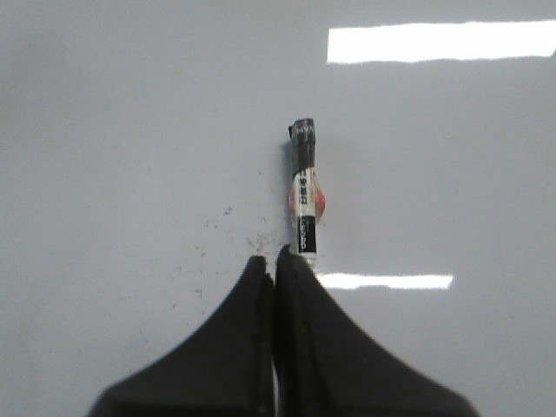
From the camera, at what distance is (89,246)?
13.57 inches

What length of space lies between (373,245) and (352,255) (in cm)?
2.0

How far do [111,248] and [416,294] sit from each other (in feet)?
0.81

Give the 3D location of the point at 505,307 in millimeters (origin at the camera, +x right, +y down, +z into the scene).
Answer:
(176, 92, 335)

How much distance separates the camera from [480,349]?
32.6 cm

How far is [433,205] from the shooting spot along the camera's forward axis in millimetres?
356

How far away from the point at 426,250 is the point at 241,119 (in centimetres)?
19.1

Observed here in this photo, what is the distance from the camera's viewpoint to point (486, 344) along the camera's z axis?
0.33 metres

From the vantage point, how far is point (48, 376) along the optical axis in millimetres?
320

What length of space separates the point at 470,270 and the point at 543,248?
64 millimetres

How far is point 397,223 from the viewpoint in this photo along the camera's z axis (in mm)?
352

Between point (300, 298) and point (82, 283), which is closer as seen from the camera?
point (300, 298)

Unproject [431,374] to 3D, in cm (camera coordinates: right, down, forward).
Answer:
(11.4, 13.9, 32.1)

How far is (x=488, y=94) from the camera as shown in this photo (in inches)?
15.05

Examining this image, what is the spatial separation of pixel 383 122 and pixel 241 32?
154 mm

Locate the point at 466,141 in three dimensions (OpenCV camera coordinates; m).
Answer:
(0.162, -0.042, 0.371)

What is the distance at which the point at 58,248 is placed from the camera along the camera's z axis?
0.34m

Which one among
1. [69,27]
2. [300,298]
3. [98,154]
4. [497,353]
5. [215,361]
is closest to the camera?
[215,361]

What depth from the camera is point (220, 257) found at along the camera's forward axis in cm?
34.3

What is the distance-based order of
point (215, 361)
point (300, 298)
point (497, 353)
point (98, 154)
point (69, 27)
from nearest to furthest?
point (215, 361)
point (300, 298)
point (497, 353)
point (98, 154)
point (69, 27)

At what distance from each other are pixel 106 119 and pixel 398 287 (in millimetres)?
283

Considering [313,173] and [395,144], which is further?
[395,144]

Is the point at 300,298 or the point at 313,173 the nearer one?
the point at 300,298
